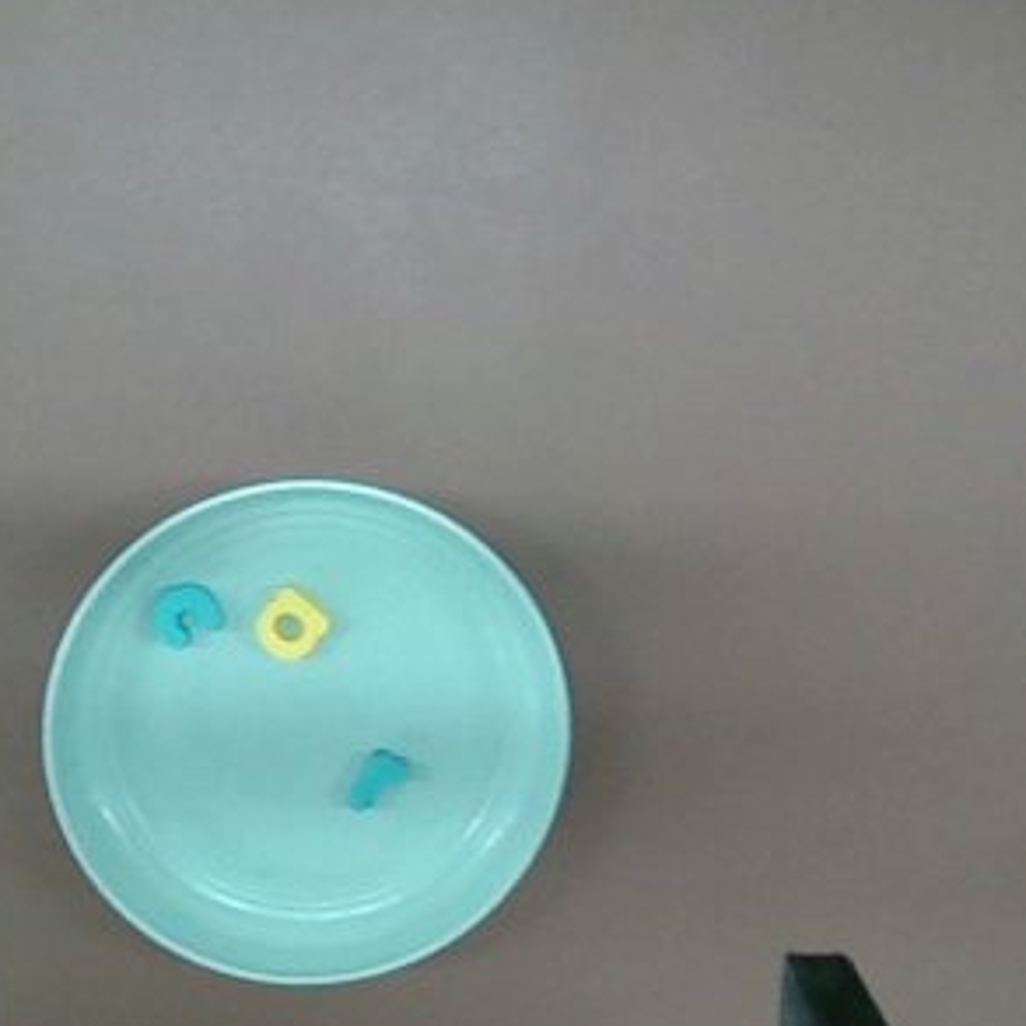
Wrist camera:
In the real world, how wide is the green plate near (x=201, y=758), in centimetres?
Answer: 19.6
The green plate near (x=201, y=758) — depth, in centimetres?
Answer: 53.3
